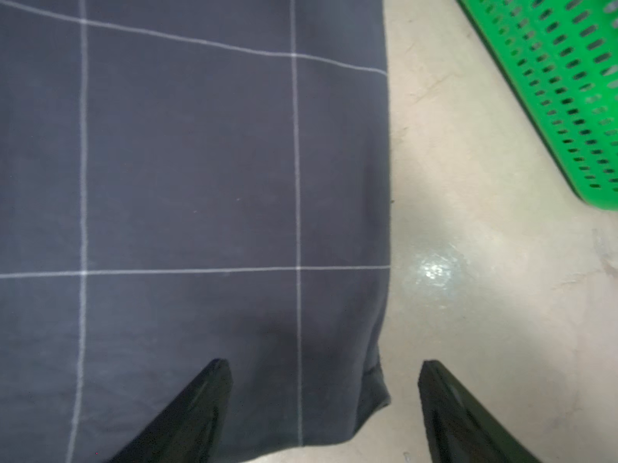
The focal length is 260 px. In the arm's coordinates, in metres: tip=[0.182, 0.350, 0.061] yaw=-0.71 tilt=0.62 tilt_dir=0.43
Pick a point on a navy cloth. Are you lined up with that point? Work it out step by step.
Navy cloth: pixel (135, 242)
Where the gripper would land, going straight down: (304, 342)
Gap right in the picture ~ -0.073 m
Gap up in the picture ~ 0.047 m
Picture right, in the arm's axes = (cos(yaw), sin(yaw)) = (cos(-0.71), sin(-0.71)) = (0.758, -0.652)
Picture up, in the arm's axes = (-sin(yaw), cos(yaw)) = (0.652, 0.758)
Move = gap right * picture right + gap up * picture up = -0.073 * (0.758, -0.652) + 0.047 * (0.652, 0.758) = (-0.025, 0.083) m
Target = tip + move = (0.182, 0.350) + (-0.025, 0.083) = (0.157, 0.433) m
Distance to move = sqrt((-0.025)**2 + 0.083**2) = 0.087 m
Lined up (within 0.02 m)? 0.087 >= 0.02, so no
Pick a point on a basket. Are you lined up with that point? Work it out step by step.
Basket: pixel (599, 63)
Where the gripper would land, going straight down: (304, 342)
Gap right in the picture ~ 0.153 m
Gap up in the picture ~ 0.142 m
Picture right, in the arm's axes = (cos(yaw), sin(yaw)) = (cos(-0.71), sin(-0.71)) = (0.758, -0.652)
Picture up, in the arm's axes = (-sin(yaw), cos(yaw)) = (0.652, 0.758)
Move = gap right * picture right + gap up * picture up = 0.153 * (0.758, -0.652) + 0.142 * (0.652, 0.758) = (0.209, 0.008) m
Target = tip + move = (0.182, 0.350) + (0.209, 0.008) = (0.391, 0.358) m
Distance to move = sqrt(0.209**2 + 0.008**2) = 0.209 m
Lined up (within 0.02 m)? 0.209 >= 0.02, so no
